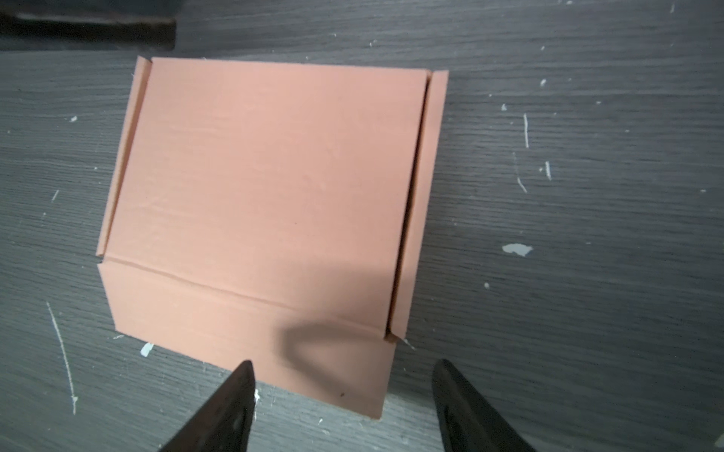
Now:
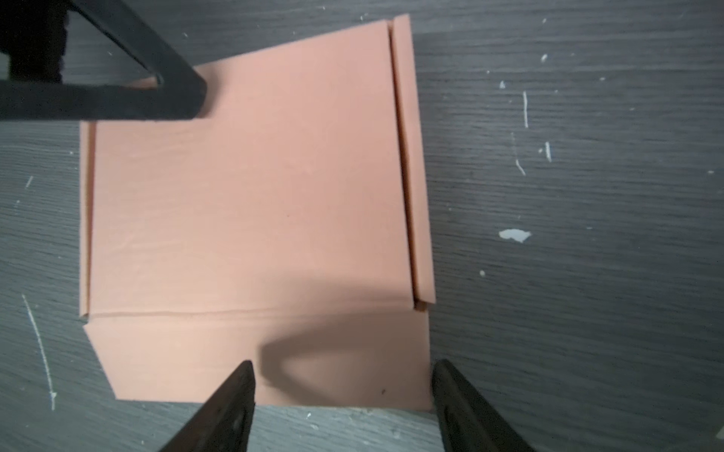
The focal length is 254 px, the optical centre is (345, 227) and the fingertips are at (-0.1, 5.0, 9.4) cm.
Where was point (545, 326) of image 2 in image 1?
[547, 337]
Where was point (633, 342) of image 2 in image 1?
[632, 352]
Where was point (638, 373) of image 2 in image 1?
[637, 383]
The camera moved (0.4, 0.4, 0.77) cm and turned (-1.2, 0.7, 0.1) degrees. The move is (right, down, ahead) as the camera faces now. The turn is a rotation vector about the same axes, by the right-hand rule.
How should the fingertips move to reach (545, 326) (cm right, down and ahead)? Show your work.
Match in image 1: (547, 337)
Lens distortion: small
Corrected for the turn = (547, 337) rotated by (1.2, -0.7, -0.1) degrees = (540, 329)
Shift in x = 540 - 545 = -5 px, too small to triangulate
Depth by eye ≈ 11.5 cm
Right of the camera ≈ 9.1 cm
Down from the camera ≈ 4.2 cm
Offset = (right, down, depth) - fingertips = (9.1, 4.2, 11.5) - (-0.1, 5.0, 9.4) = (9.2, -0.8, 2.1) cm
Is that point where the fingertips would close? no
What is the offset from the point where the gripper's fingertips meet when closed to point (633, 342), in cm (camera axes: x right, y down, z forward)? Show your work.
Match in image 1: (632, 352)
Lens distortion: small
Corrected for the turn = (632, 352) rotated by (1.2, -0.7, -0.1) degrees = (622, 343)
Shift in x = 622 - 633 = -11 px
Pixels from centre = 622 - 345 = 277 px
Depth = (focal length × move right - pixels from centre × move ahead) / shift = (254 × 0.4 - 277 × 0.77) / (-11) = (101.6 - 213.29) / (-11) = -111.69 / (-11) = 10.2 cm
Right of the camera ≈ 11.6 cm
Down from the camera ≈ 4.3 cm
Offset = (right, down, depth) - fingertips = (11.6, 4.3, 10.2) - (-0.1, 5.0, 9.4) = (11.7, -0.7, 0.8) cm
Is that point where the fingertips would close? no
